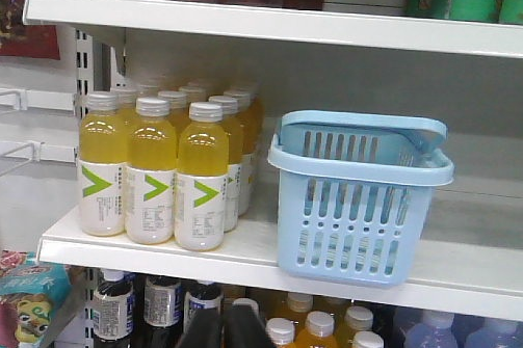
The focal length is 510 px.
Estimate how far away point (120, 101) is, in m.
0.659
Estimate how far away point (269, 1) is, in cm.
59.1
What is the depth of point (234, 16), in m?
0.539
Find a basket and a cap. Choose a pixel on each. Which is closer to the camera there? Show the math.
Basket: at (360, 172), depth ≈ 53.1 cm
Cap: at (367, 343), depth ≈ 69.6 cm
Depths: 53.1 < 69.6
Closer: basket
